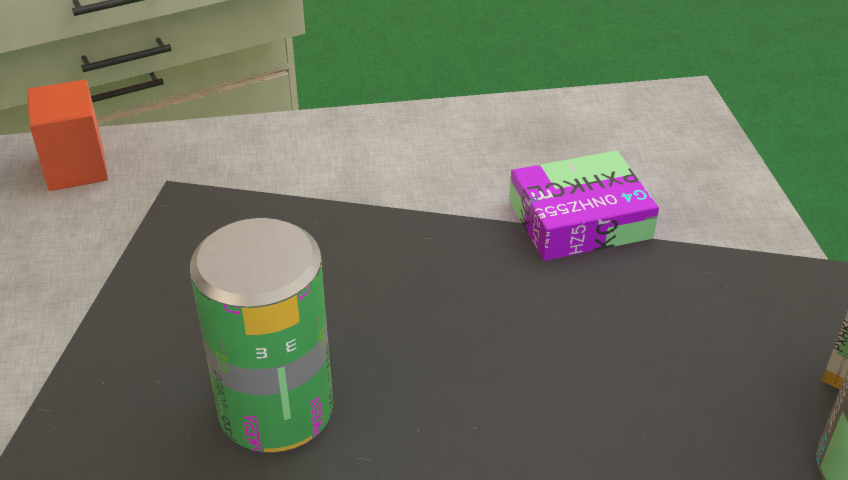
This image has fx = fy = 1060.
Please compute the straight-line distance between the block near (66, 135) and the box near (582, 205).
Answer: ~0.363 m
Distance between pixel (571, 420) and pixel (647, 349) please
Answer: ~0.077 m
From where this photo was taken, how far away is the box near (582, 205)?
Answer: ~0.713 m
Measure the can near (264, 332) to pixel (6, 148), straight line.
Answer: ~0.391 m
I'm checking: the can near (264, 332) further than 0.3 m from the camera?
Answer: yep
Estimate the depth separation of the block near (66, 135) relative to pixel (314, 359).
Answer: ~0.186 m
